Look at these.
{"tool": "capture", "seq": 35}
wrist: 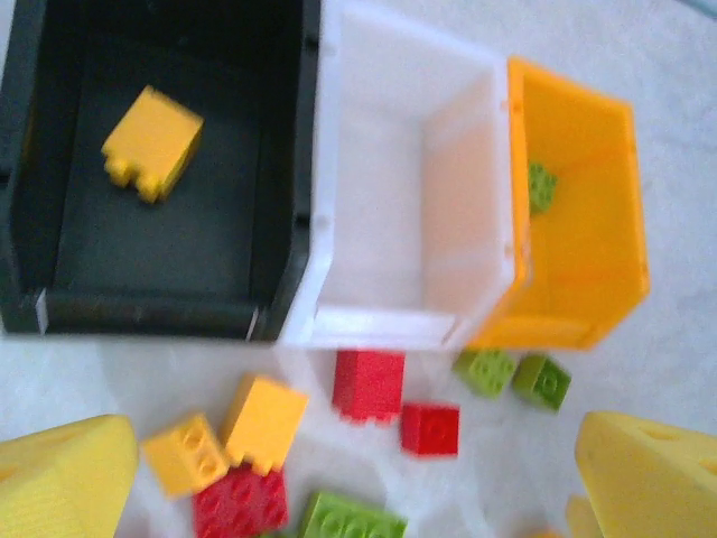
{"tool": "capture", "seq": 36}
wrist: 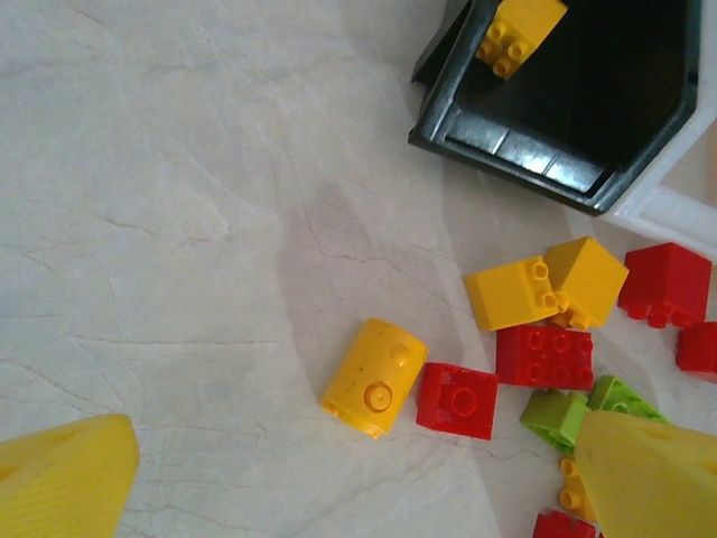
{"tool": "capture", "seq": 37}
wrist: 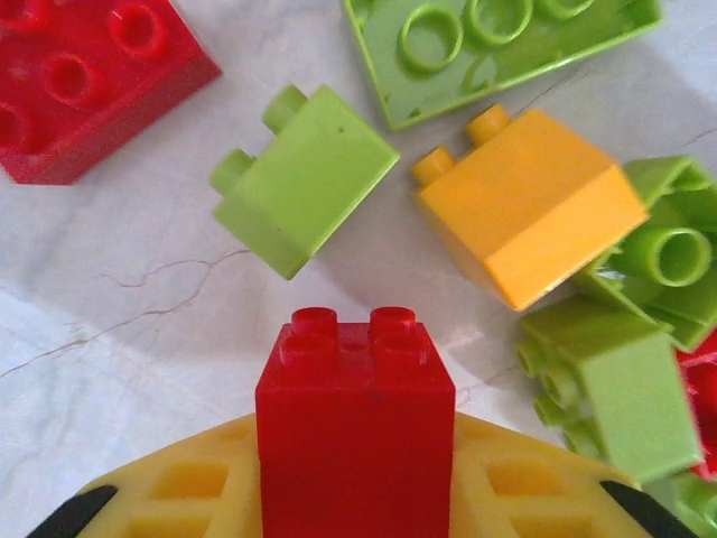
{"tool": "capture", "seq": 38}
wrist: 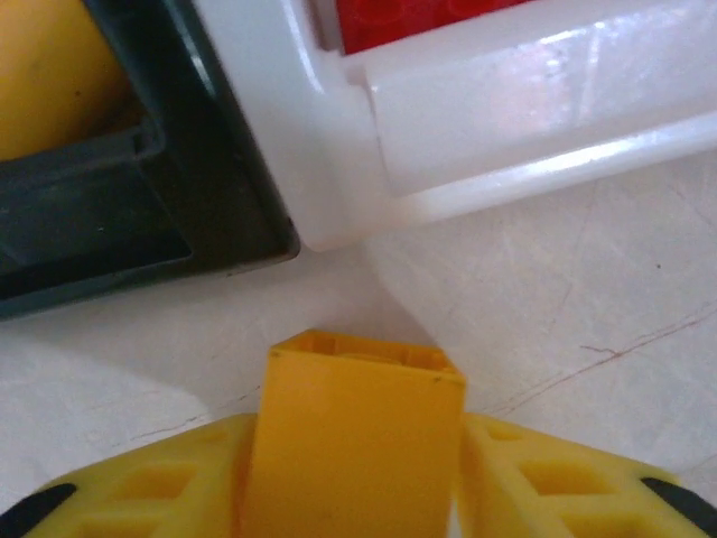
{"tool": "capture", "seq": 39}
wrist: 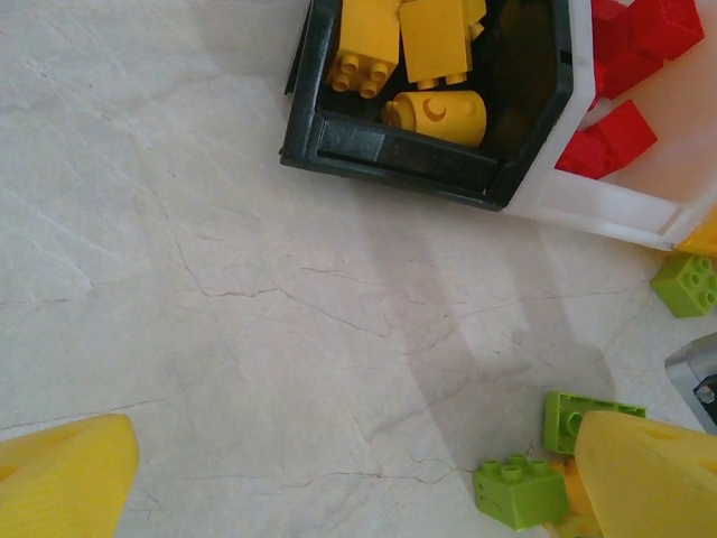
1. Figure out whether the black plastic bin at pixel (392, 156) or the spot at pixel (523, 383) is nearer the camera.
black plastic bin at pixel (392, 156)
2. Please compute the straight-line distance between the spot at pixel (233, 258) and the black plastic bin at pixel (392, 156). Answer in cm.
9.0
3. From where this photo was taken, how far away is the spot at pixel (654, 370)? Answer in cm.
28.1
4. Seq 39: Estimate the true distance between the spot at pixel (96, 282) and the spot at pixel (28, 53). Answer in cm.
11.3
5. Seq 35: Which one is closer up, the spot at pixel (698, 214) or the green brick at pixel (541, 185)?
green brick at pixel (541, 185)
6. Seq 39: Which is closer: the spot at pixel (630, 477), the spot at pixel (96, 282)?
spot at pixel (630, 477)
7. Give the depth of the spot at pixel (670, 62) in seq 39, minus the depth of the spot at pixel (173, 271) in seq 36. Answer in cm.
7.1
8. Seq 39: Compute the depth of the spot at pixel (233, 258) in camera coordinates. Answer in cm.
21.3
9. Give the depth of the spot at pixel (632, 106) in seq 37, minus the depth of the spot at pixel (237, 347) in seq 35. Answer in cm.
-14.5
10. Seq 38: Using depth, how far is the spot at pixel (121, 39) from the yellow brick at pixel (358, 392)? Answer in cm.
5.6
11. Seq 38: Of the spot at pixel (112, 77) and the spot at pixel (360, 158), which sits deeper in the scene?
spot at pixel (112, 77)
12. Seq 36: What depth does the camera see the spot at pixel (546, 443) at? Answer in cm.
24.4
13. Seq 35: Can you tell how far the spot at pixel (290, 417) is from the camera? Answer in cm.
23.1
